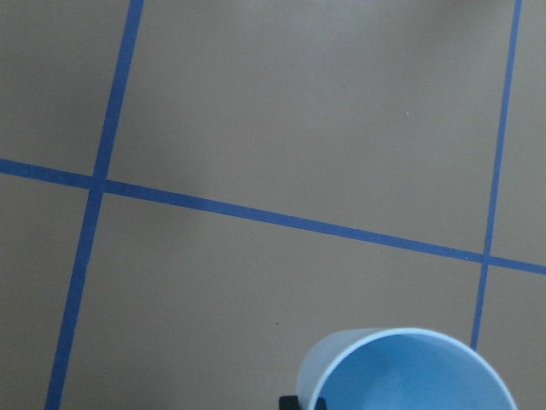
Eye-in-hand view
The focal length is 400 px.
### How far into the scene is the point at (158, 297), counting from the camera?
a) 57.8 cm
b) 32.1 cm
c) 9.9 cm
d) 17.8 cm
b

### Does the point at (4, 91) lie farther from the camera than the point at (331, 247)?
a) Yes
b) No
b

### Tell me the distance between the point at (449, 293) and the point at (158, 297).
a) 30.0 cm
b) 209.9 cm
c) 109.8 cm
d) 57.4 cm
a

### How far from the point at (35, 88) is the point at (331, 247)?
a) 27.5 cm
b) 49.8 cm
a

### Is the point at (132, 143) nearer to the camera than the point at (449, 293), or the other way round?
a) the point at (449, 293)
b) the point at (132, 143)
b

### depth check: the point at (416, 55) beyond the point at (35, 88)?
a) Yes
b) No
a

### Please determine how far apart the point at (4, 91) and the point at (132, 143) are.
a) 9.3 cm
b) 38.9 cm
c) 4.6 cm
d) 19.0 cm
a

